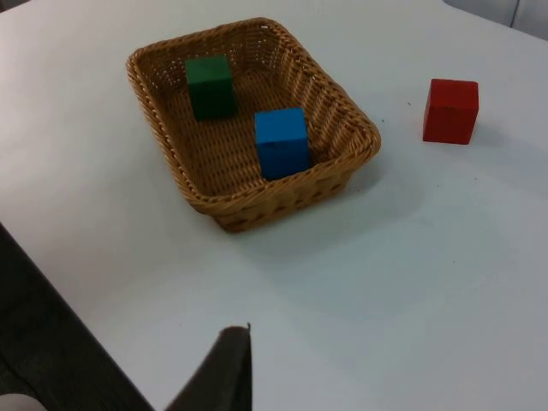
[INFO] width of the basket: 19.5 centimetres
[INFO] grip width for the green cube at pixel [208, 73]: 4.9 centimetres
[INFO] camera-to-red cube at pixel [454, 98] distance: 54.6 centimetres
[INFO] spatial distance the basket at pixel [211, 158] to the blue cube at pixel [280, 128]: 9.6 centimetres
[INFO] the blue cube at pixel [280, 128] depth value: 51.1 centimetres
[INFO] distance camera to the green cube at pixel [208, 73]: 58.5 centimetres
